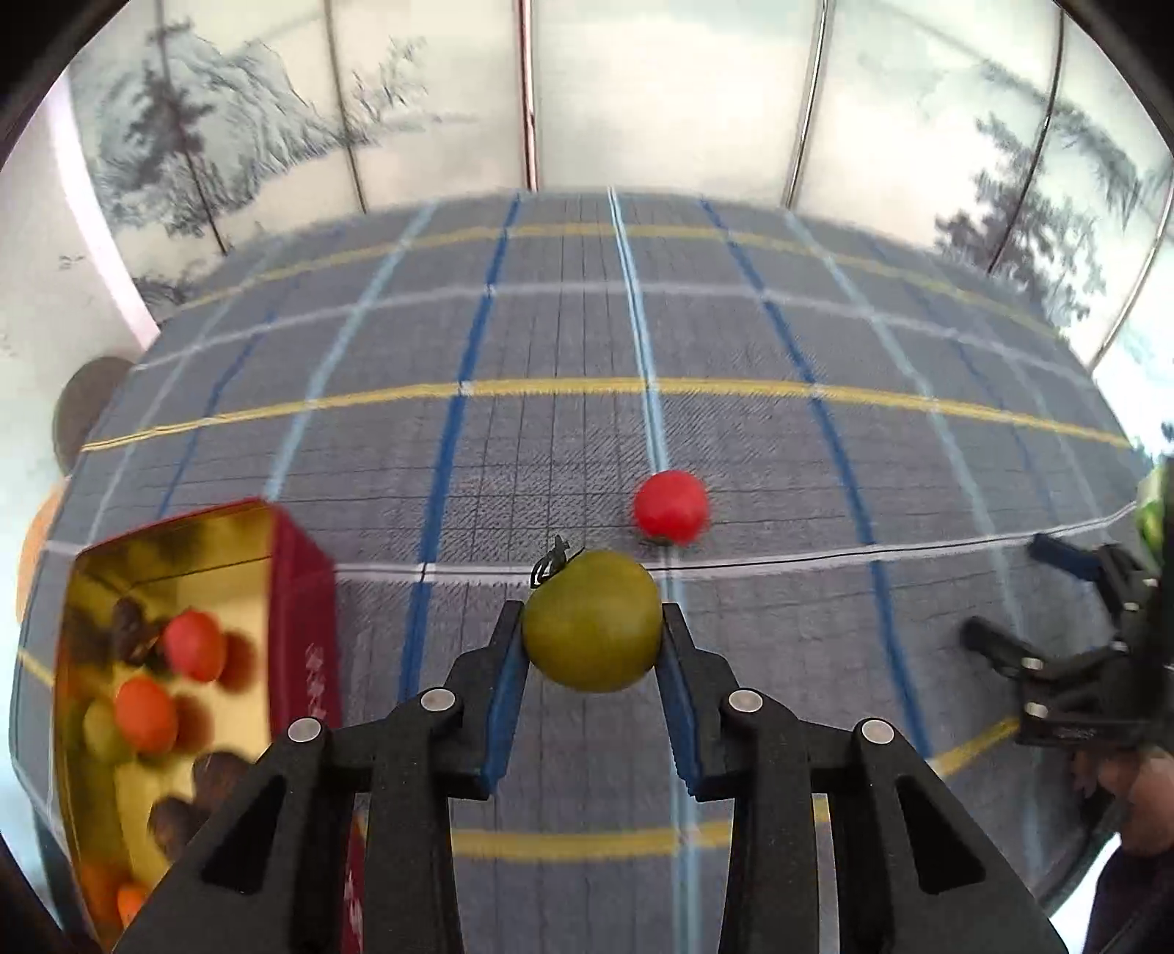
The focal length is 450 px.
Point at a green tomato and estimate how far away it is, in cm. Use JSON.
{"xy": [592, 633], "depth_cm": 9.8}
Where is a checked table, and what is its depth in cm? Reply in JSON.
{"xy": [733, 426], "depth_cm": 23.0}
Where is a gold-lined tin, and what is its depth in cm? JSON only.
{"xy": [242, 536], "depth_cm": 15.8}
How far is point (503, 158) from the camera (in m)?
0.66
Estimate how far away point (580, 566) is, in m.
0.11
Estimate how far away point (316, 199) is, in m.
0.79
